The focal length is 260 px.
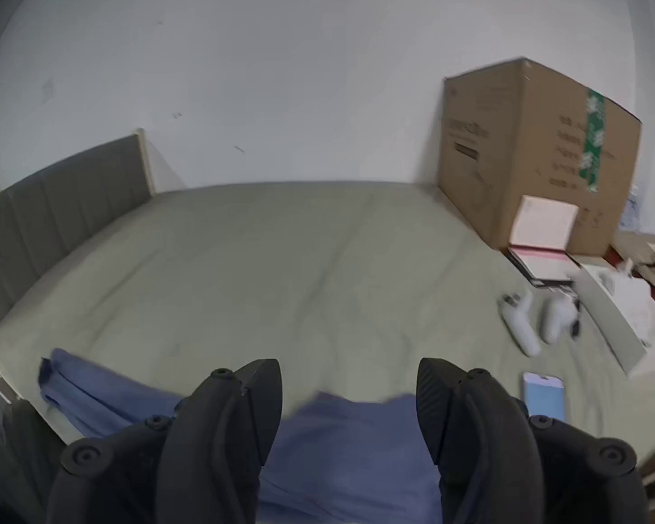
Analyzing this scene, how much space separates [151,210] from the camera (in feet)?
3.101

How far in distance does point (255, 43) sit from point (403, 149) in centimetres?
82.3

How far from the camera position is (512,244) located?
56.4cm

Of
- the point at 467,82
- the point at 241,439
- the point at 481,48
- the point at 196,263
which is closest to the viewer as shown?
the point at 241,439

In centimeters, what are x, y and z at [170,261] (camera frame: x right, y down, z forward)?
(-39.7, 0.0, 57.3)

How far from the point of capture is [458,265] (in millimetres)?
519

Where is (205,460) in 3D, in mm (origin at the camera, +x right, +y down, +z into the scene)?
(-33, 51, 48)

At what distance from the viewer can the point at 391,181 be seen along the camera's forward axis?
1108mm

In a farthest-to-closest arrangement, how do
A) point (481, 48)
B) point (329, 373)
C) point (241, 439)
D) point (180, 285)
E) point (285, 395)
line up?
1. point (481, 48)
2. point (180, 285)
3. point (329, 373)
4. point (285, 395)
5. point (241, 439)

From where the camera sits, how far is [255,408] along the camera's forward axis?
8.4cm

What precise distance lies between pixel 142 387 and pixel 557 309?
0.701m

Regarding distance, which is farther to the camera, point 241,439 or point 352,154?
point 352,154

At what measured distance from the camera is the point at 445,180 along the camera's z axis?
3.132ft

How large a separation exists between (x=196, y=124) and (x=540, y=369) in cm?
147.4

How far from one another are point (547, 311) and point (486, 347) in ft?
0.585

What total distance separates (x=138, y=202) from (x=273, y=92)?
0.866m

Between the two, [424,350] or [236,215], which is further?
[236,215]

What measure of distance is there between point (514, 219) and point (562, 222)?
17.5 cm

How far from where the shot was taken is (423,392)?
3.97 inches

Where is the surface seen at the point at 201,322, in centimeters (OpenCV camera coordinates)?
(-21.9, 10.4, 40.4)

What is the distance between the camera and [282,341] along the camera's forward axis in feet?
1.214

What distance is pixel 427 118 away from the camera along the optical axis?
93.7 centimetres
